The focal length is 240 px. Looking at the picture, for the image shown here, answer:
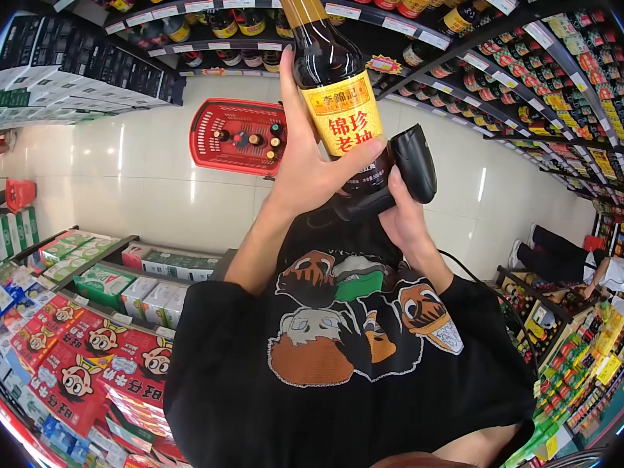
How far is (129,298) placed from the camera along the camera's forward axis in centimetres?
74.7

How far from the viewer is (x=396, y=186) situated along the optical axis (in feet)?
0.791

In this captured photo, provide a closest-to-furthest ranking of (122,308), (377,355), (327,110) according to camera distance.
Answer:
(327,110) < (377,355) < (122,308)

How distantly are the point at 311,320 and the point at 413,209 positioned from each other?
0.580ft

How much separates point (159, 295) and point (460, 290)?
1.008 m

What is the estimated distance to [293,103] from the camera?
194 millimetres

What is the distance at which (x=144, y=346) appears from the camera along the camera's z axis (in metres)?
0.550

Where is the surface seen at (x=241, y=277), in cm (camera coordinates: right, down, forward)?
(-10.1, 6.2, 33.2)

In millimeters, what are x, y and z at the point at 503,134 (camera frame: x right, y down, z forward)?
(1217, -620, 1059)

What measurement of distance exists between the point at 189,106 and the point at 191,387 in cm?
148.3

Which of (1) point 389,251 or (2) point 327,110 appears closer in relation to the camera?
(2) point 327,110

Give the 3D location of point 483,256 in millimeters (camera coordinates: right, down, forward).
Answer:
(1361, 188, 1547)

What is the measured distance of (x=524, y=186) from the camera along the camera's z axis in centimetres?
134.6

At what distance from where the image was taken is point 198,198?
338.0cm

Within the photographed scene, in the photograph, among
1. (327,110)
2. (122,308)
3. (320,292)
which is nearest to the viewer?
(327,110)

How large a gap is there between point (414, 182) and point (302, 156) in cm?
12.5

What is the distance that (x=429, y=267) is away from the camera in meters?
0.324

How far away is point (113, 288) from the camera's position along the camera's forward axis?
75.1 cm

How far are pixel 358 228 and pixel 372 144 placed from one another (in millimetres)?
221

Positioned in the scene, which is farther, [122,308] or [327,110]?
[122,308]

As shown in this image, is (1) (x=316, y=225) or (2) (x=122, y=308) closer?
(1) (x=316, y=225)

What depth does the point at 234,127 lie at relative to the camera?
1103mm

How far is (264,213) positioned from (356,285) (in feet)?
0.497
